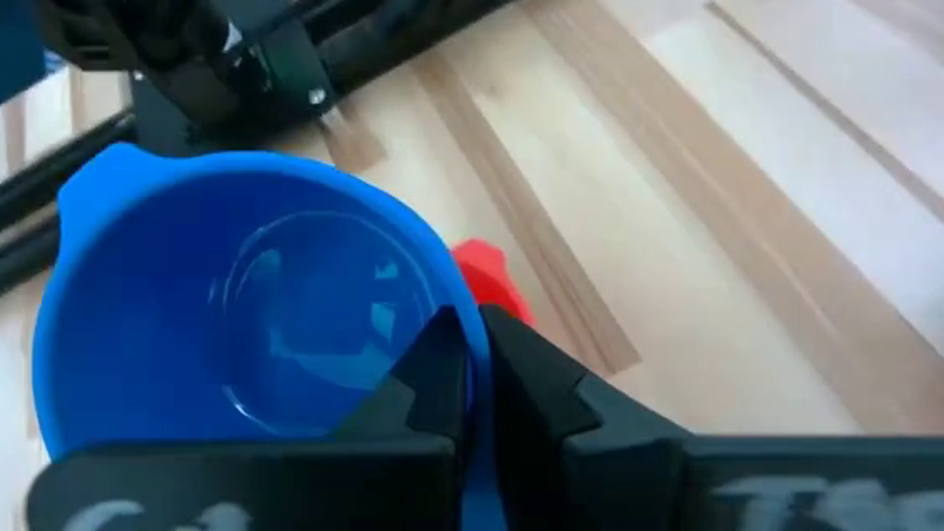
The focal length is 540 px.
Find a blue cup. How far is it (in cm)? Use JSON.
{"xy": [251, 286], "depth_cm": 13.2}
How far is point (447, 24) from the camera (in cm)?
32.0
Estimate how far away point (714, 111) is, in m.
0.256
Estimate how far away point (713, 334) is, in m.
0.215
